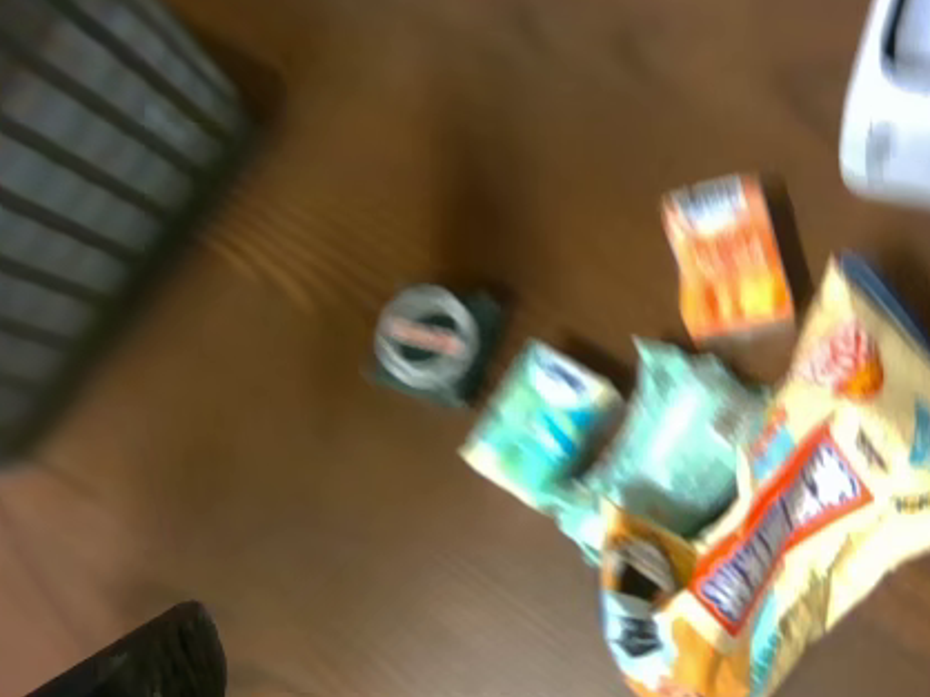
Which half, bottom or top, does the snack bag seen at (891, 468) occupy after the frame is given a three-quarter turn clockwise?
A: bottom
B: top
B
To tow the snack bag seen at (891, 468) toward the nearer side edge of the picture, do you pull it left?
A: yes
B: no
B
